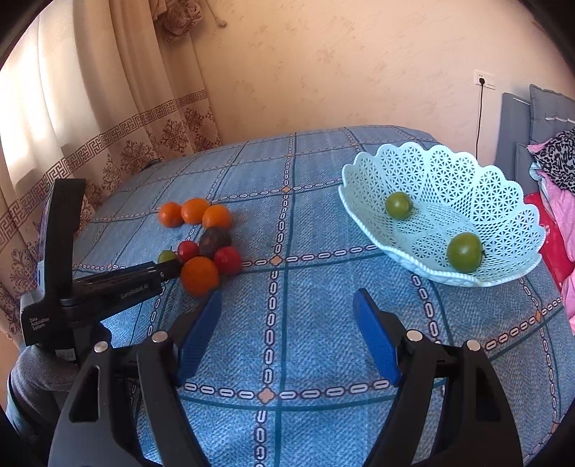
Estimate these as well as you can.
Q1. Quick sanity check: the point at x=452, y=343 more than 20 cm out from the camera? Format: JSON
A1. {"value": false}

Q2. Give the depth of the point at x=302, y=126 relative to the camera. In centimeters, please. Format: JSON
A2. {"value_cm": 101.6}

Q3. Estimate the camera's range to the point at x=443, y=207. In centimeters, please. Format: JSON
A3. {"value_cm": 20.9}

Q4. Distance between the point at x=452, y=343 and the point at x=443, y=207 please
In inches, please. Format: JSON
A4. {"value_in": 6.4}

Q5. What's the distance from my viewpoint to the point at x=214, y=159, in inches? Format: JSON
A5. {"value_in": 18.2}

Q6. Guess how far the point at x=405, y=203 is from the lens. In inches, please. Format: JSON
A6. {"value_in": 7.8}

